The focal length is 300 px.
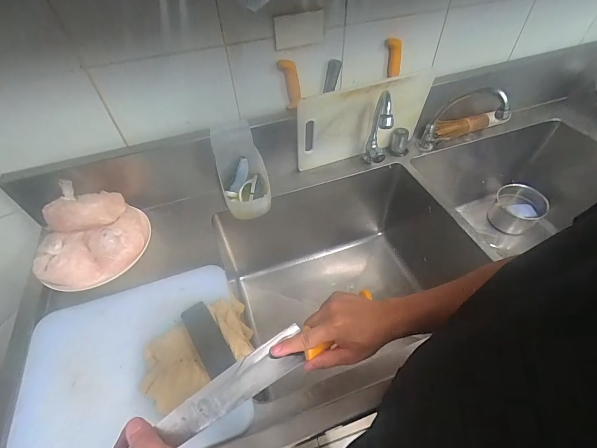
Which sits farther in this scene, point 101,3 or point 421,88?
point 421,88

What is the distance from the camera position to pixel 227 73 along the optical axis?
74.5 centimetres

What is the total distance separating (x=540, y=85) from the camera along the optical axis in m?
1.016

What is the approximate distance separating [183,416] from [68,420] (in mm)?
354

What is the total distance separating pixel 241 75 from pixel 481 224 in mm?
1128

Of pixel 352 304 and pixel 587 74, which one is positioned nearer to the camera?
pixel 352 304

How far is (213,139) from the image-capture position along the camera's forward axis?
0.778 metres

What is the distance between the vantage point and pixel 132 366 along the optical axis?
57.5cm

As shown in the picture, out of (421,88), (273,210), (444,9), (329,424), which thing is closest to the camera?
(329,424)

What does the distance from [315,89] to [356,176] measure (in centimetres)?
28.7

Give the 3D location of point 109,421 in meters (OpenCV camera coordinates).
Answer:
(-0.325, 0.339, 0.521)

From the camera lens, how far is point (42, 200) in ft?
2.464

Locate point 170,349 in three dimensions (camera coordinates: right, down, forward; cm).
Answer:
(-24.0, 23.6, 56.8)

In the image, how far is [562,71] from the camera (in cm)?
100.4

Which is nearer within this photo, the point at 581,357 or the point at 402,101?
the point at 581,357

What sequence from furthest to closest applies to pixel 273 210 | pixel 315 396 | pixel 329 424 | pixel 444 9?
pixel 273 210
pixel 444 9
pixel 315 396
pixel 329 424

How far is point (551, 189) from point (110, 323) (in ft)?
4.670

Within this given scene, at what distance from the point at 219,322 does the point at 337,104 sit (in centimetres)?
59.0

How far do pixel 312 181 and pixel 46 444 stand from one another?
0.799m

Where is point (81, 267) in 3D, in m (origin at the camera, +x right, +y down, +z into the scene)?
(-0.492, 0.098, 0.686)

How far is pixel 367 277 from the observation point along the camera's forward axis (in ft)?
3.795

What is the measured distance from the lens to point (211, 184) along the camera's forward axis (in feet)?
2.819

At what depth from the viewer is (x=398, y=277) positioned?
1135 millimetres
